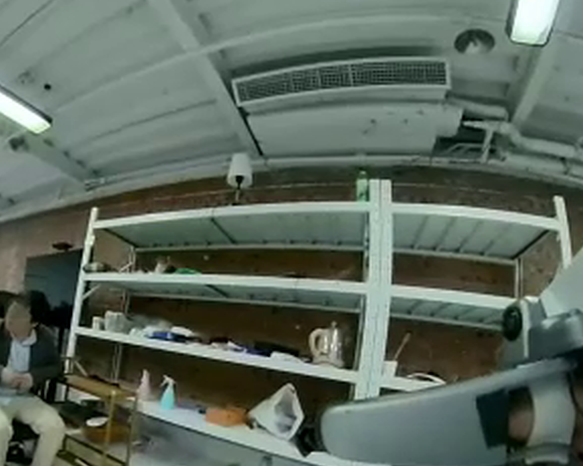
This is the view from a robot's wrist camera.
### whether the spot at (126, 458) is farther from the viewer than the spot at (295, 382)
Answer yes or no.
No

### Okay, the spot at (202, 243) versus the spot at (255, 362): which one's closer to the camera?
Pretty sure it's the spot at (255, 362).

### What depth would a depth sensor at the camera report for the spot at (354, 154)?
Looks like 8.0 ft.

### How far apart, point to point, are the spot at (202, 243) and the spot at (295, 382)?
About 4.1 ft, straight-line.

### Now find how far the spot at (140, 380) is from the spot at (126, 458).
Straight line: 2.9 ft.

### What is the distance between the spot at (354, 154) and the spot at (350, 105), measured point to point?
That's roughly 1.6 ft.

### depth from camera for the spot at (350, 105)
The depth is 6.6 ft.

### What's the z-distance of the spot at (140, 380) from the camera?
That's 6.8 ft.

